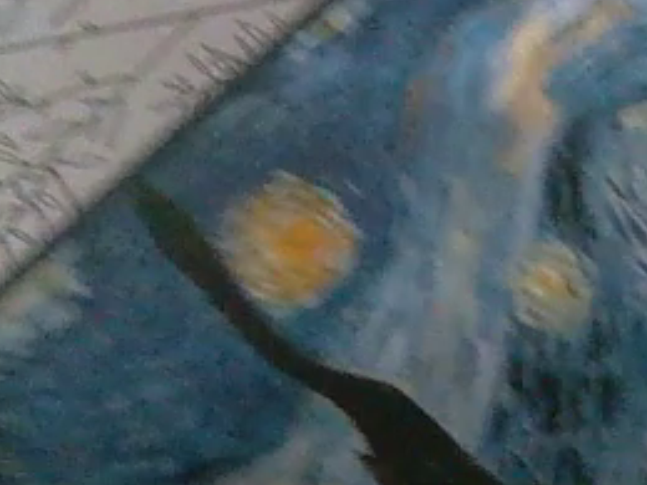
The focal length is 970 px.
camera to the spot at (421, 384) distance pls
10.0 centimeters
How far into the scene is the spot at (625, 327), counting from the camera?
10.3 centimeters
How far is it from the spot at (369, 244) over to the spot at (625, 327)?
3.0 centimeters
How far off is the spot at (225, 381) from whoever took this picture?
9.9 centimeters
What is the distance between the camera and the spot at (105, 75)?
18.0 centimeters
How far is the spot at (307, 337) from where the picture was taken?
10.0 centimeters
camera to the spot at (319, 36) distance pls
10.5 centimeters
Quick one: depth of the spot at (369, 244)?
10.1 centimeters
